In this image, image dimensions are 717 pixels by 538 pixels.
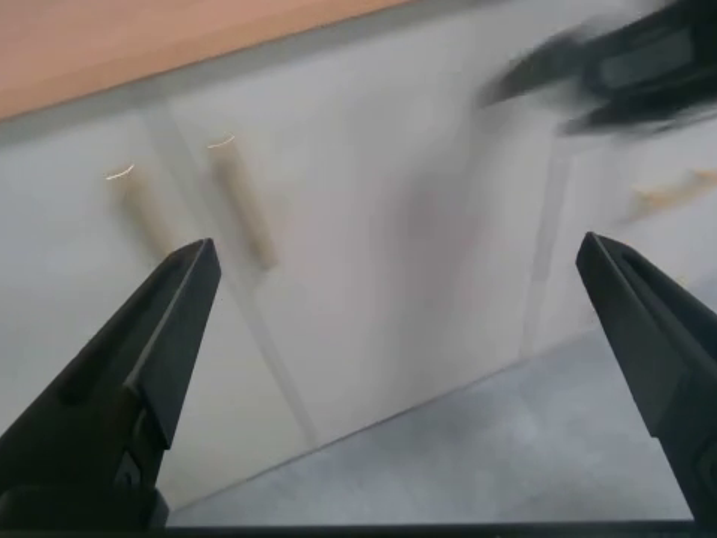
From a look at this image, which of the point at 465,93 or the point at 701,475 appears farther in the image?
the point at 465,93

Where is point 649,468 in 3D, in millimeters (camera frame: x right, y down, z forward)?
(521, 357, 848)

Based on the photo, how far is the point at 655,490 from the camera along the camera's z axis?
2.689ft

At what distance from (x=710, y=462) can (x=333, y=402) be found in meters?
0.727

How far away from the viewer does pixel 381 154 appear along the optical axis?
0.496 m

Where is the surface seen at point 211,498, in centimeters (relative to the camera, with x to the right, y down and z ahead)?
(-26.9, 42.1, 88.5)

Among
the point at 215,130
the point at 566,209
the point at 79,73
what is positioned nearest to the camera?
the point at 79,73

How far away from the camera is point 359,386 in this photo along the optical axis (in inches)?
30.07

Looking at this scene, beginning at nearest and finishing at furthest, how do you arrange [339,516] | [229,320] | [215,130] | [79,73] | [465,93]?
[79,73] < [215,130] < [465,93] < [229,320] < [339,516]

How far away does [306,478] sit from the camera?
0.892m

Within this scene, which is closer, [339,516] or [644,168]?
[644,168]

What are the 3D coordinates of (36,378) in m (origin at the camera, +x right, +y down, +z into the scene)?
(-0.338, 0.116, 0.509)

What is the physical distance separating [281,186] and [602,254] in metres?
0.402

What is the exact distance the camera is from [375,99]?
45.3 centimetres

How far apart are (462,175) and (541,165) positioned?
11.5 cm

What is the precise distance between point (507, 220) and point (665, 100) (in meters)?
0.338

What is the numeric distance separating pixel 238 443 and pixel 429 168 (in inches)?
19.73

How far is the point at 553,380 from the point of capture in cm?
98.1

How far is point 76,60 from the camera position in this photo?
339 millimetres

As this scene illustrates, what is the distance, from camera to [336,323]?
0.645m

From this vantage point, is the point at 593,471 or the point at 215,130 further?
the point at 593,471

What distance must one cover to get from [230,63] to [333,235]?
8.44 inches

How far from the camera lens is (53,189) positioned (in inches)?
15.49
